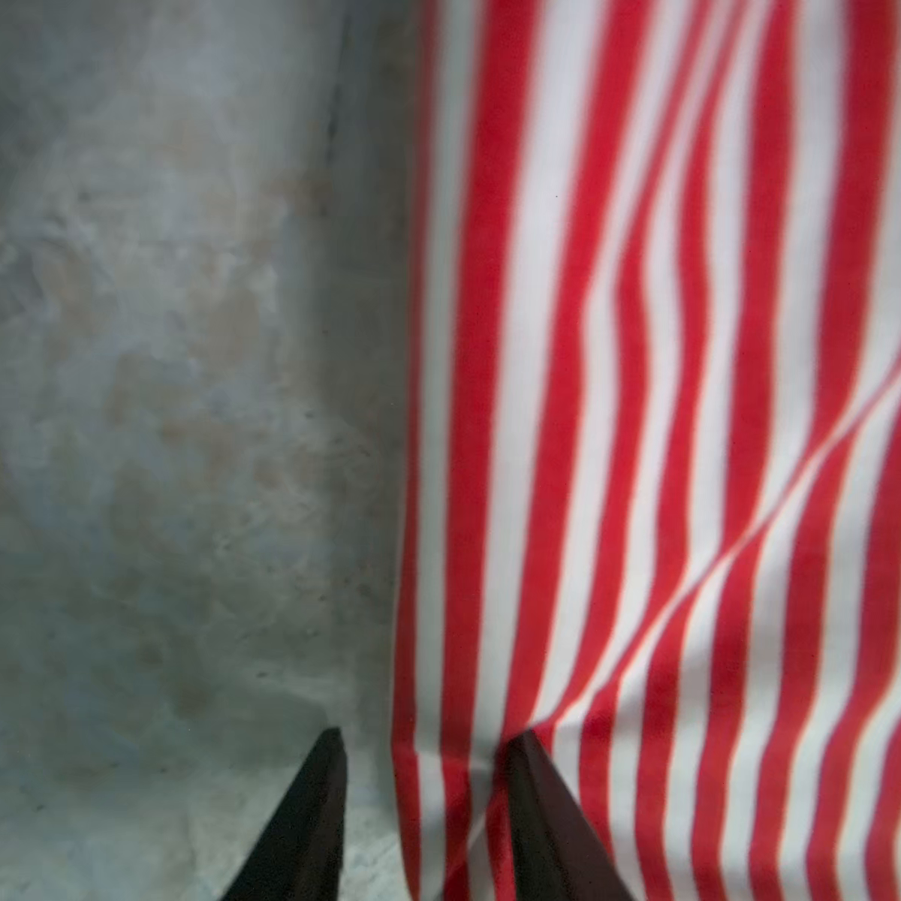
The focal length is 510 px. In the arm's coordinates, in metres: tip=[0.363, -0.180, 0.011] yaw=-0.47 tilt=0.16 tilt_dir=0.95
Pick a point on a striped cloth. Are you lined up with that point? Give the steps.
Striped cloth: at (775, 533)
Where the gripper would land: (414, 752)
Gap right in the picture ≈ 0.056 m
Gap up in the picture ≈ 0.043 m
Picture right, in the arm's axes = (cos(yaw), sin(yaw)) = (cos(-0.47), sin(-0.47)) = (0.892, -0.453)
Picture up, in the arm's axes = (-sin(yaw), cos(yaw)) = (0.453, 0.892)
Move = gap right × picture right + gap up × picture up = 0.056 × (0.892, -0.453) + 0.043 × (0.453, 0.892) = (0.069, 0.013) m
Target = tip + move = (0.363, -0.180) + (0.069, 0.013) = (0.432, -0.167) m
Length of the move = √(0.069² + 0.013²) = 0.070 m
Lined up (within 0.02 m)? 0.070 ≥ 0.02, so no
